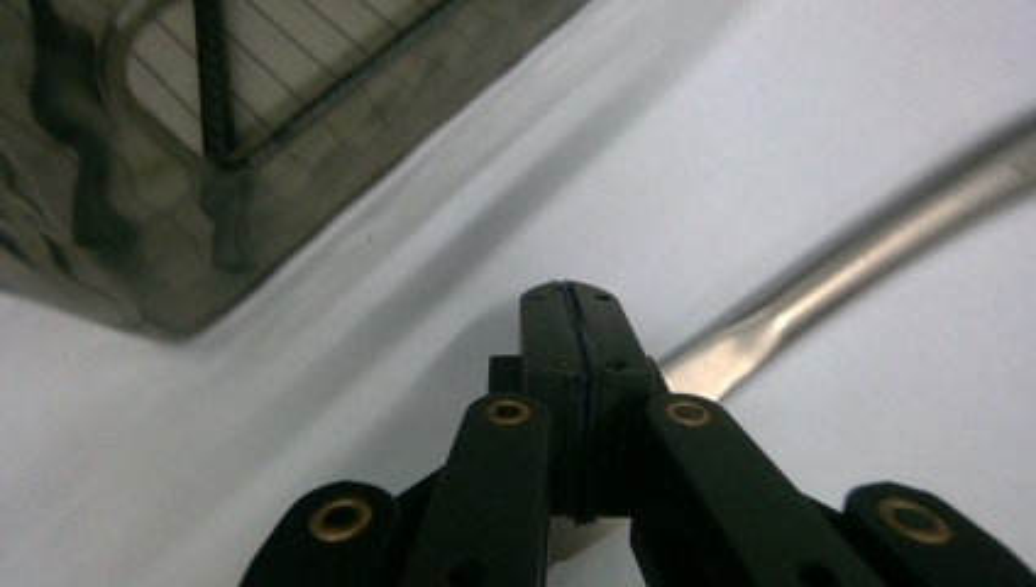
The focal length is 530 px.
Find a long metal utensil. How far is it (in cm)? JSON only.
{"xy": [729, 353], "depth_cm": 11.3}
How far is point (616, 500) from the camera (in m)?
0.079
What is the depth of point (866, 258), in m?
0.118
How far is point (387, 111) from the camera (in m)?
0.111
